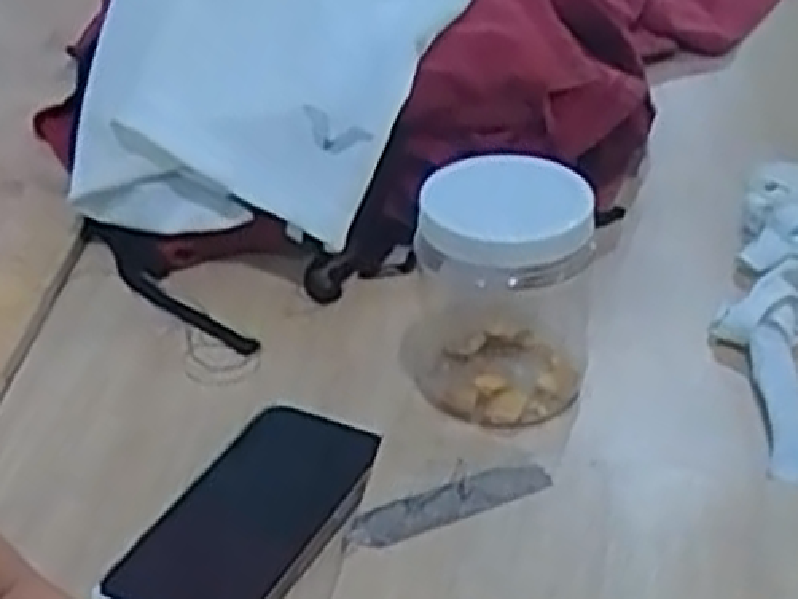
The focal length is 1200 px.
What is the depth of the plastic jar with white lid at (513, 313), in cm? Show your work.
Edges: (520, 155), (508, 437)
True size ≈ 15.7 cm
Size in the image = √((520 - 508)² + (437 - 155)²) = 282 px
Distance = focal length · true size / size in the image = 1200 · 15.7 / 282 = 66.8 cm
